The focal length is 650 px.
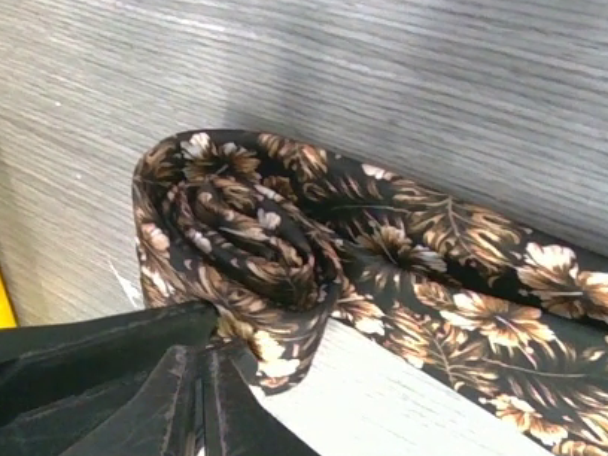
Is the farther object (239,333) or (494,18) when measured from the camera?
(239,333)

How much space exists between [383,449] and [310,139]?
116mm

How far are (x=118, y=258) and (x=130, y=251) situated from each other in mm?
12

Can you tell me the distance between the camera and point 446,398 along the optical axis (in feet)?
0.649

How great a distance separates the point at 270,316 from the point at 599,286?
0.241ft

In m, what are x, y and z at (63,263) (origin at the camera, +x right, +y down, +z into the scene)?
(-0.113, 0.016, 0.289)

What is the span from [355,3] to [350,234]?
59mm

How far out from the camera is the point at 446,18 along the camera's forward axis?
0.469 ft

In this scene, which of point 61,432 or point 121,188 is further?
point 121,188

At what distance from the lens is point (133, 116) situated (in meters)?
0.211

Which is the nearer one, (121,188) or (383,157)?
(383,157)

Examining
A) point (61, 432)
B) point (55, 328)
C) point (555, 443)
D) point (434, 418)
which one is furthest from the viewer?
point (434, 418)

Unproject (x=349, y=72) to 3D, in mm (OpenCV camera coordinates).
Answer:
(10, -37, 161)

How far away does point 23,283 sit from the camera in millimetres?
326

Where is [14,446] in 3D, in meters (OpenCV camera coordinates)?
(-0.056, 0.042, 0.116)

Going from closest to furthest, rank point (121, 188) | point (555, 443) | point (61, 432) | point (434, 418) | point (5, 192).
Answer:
point (61, 432), point (555, 443), point (434, 418), point (121, 188), point (5, 192)

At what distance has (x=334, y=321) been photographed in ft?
0.684

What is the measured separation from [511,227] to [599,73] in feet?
0.118

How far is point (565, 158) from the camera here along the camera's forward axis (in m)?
0.144

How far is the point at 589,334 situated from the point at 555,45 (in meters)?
0.064

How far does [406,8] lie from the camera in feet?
0.480

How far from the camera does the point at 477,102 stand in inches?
5.84

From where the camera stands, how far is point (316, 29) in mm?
160
